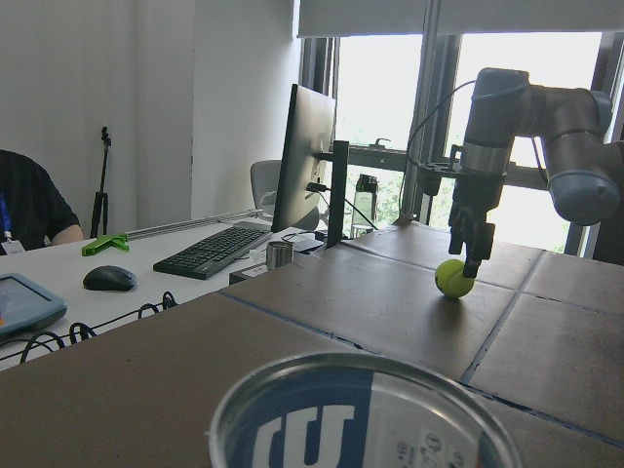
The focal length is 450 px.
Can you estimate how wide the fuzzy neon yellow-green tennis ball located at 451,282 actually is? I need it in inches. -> Close to 2 inches.
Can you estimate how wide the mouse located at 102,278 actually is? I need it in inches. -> Close to 2 inches.
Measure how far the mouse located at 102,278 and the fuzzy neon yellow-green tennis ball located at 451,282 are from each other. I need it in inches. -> Looks like 28 inches.
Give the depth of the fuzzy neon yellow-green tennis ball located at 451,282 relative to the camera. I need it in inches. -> Somewhere near 30 inches.
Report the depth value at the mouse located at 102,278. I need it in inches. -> It's 38 inches away.
